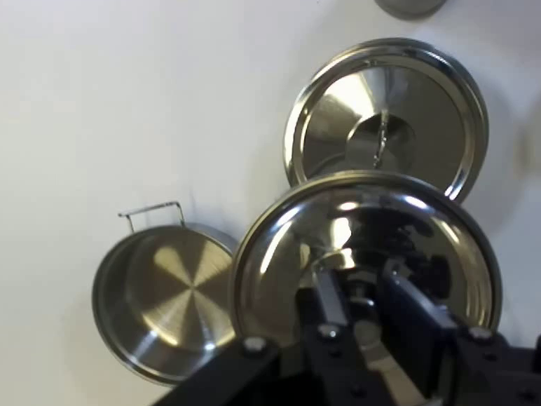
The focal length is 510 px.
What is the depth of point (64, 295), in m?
0.349
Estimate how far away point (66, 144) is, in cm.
31.7
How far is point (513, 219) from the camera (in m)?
0.287
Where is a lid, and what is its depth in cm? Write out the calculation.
Pixel: (389, 114)
Edges: (293, 107), (487, 124)
Size in the image = sqrt((487 - 293)^2 + (124 - 107)^2) = 195 px
True size: about 9.4 cm
Depth = focal length * true size / size in the image = 510 * 9.4 / 195 = 24.6 cm
